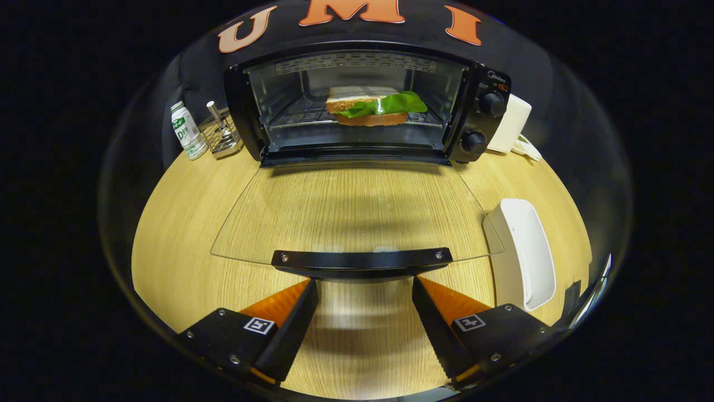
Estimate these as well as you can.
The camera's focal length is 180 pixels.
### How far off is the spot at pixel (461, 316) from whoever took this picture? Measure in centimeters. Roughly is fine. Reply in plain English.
It's about 7 centimetres away.

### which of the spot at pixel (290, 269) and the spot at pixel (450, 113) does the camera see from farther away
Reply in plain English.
That would be the spot at pixel (450, 113).

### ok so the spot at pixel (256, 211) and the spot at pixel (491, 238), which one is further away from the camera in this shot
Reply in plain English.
The more distant is the spot at pixel (256, 211).

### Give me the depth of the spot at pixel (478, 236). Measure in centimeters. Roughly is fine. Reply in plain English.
Roughly 18 centimetres.

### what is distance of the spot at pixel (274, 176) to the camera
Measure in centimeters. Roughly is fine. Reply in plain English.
24 centimetres from the camera.

